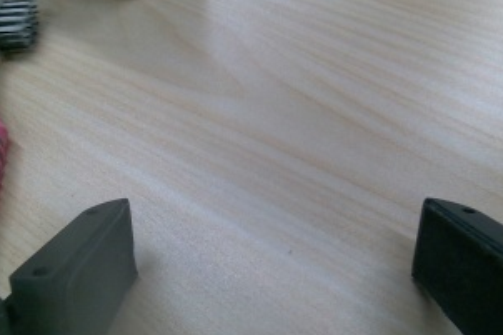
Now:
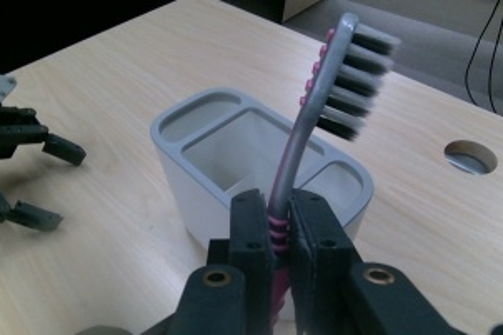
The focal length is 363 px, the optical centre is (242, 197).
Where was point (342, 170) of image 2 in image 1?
out of view
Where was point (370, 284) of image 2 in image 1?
on the gripper
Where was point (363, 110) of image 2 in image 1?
moved
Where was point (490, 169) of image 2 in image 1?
out of view
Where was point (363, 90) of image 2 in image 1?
moved
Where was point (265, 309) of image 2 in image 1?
on the gripper
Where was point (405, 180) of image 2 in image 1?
out of view
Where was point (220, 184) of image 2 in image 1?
out of view
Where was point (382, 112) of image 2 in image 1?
out of view
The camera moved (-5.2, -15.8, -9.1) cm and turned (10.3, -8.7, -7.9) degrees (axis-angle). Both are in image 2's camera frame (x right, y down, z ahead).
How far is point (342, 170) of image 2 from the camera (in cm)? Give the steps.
Match in image 1: out of view, so can't triangulate
Estimated depth ≈ 22.5 cm
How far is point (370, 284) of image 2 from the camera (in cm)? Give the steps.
Match in image 1: it moves with the camera, so can't triangulate
Estimated depth ≈ 6.7 cm
